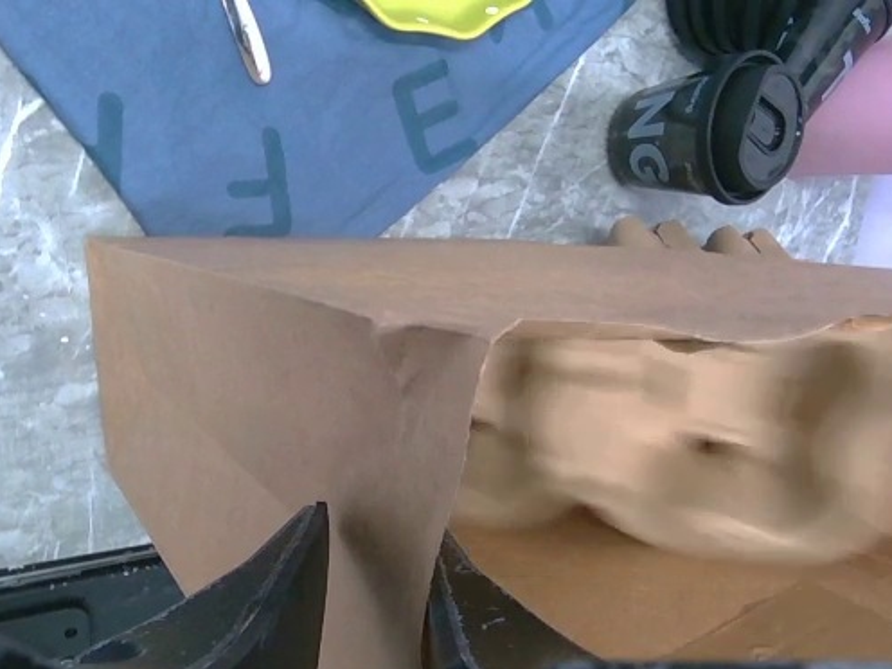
Q1. Which is closest to the pincers, the blue placemat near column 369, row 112 or the brown paper bag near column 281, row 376?
1) the brown paper bag
2) the blue placemat
A1. 1

